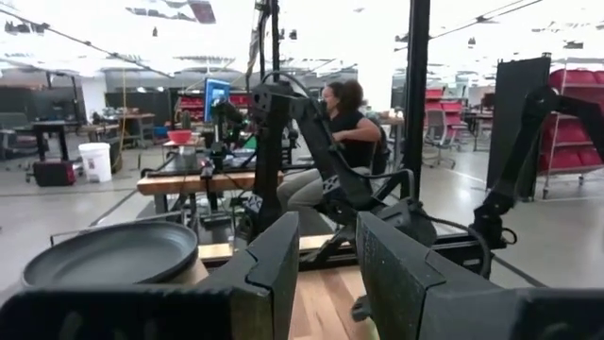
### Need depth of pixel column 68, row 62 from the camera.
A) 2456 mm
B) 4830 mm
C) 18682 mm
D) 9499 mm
B

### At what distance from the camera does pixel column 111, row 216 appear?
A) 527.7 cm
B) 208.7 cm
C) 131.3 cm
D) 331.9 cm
D

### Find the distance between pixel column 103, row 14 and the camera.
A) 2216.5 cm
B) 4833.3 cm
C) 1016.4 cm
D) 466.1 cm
D

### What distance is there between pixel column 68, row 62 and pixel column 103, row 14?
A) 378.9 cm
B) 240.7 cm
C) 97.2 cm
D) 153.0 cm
C

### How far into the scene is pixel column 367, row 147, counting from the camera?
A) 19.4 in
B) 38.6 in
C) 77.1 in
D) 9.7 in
C

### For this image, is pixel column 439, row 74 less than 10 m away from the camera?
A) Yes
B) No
A

